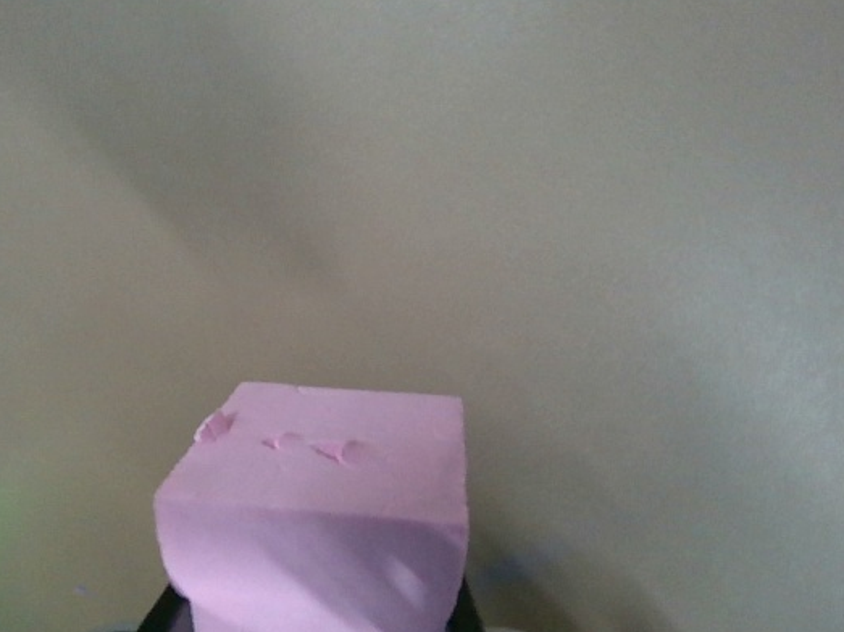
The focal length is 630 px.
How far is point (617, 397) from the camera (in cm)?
32.9
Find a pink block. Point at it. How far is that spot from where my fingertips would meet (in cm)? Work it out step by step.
Where the fingertips would meet: pixel (322, 612), depth ~ 16.4 cm
Pink block: pixel (312, 513), depth ~ 11.8 cm
Ahead = object depth - fingertip depth = 11.8 - 16.4 = -4.6 cm
Right of the fingertips ~ 0.1 cm
Down from the fingertips ~ -3.6 cm
Distance = sqrt(ahead**2 + right**2 + down**2) = sqrt((-4.6)**2 + 0.1**2 + (-3.6)**2) = 5.8 cm
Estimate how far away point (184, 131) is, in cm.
32.4
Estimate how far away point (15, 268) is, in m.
0.38
